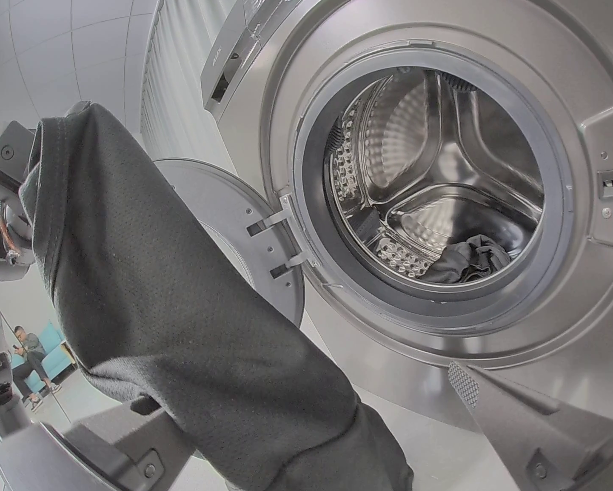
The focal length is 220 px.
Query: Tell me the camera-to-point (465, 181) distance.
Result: 369 mm.
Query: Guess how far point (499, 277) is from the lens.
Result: 209 mm.
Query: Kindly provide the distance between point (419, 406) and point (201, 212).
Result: 551 mm.
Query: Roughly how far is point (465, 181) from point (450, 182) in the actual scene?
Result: 32 mm.
